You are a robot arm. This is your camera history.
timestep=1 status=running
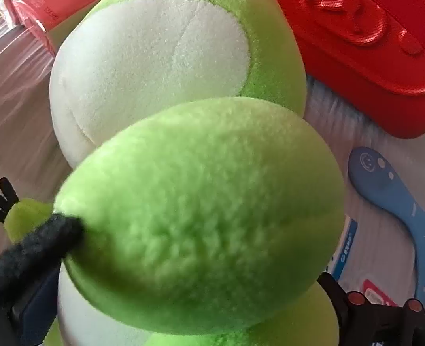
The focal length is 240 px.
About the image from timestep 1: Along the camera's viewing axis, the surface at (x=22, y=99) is 0.149 m out.
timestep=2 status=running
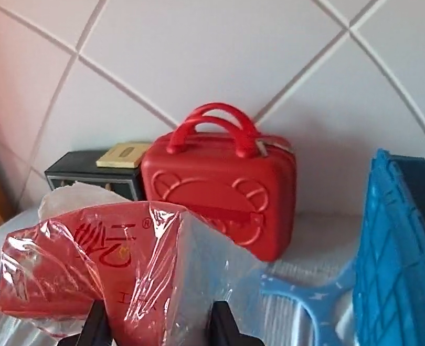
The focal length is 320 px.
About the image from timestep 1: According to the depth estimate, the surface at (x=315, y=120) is 0.198 m from the camera.
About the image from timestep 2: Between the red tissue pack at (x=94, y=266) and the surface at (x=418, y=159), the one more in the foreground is the red tissue pack at (x=94, y=266).
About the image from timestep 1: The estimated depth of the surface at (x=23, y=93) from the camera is 0.150 m.
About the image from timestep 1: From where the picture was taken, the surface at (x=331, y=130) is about 0.199 m away.
